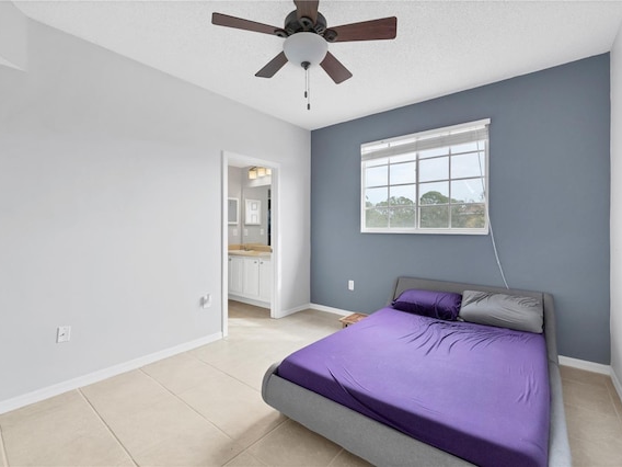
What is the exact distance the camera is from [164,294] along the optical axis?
2.98 meters

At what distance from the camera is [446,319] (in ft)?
9.59

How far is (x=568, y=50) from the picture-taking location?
2.47 meters

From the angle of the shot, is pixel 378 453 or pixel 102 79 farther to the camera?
pixel 102 79

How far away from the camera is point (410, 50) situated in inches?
98.1

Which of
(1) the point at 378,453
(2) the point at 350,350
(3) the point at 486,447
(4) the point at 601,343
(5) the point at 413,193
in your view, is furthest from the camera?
(5) the point at 413,193

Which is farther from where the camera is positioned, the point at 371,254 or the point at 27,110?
the point at 371,254

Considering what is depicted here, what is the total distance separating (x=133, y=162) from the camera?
275cm

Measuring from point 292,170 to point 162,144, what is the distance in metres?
1.86

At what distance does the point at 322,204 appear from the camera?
4.54 metres

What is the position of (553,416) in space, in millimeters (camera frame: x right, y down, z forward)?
(1304, 978, 1558)

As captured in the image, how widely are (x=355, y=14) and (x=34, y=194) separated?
2680 mm

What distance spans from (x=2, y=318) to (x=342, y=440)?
7.95ft

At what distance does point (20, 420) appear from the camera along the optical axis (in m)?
2.00

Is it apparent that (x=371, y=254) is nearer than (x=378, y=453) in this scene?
No

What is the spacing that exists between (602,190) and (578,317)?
45.2 inches

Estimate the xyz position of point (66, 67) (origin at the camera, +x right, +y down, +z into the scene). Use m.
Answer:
(-1.94, -1.32, 2.39)

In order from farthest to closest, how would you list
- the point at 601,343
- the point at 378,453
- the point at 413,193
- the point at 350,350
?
the point at 413,193, the point at 601,343, the point at 350,350, the point at 378,453

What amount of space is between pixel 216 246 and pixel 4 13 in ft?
7.70

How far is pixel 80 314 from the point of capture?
2.45 metres

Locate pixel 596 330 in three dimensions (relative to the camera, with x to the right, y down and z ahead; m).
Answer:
(2.53, 0.86, 2.56)

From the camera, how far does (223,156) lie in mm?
3466

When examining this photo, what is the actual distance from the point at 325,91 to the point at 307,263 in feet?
8.15
